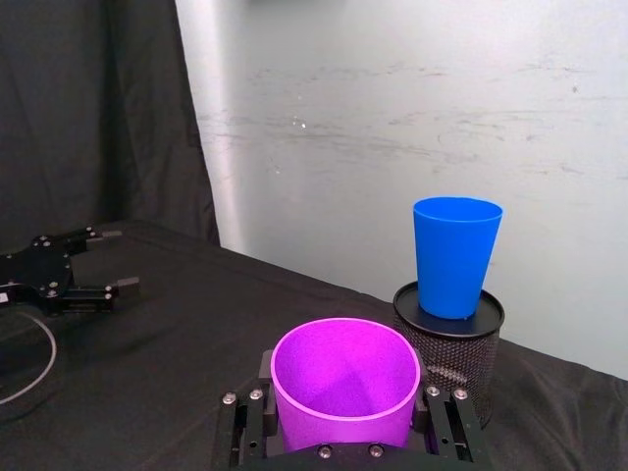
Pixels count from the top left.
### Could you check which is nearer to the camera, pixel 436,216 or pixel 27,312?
Pixel 436,216.

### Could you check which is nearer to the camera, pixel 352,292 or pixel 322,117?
Pixel 352,292.

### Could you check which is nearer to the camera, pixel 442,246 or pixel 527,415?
Pixel 442,246.

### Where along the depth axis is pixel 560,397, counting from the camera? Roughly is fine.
338 mm.

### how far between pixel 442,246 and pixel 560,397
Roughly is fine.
200 mm.

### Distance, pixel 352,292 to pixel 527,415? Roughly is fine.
240 mm.

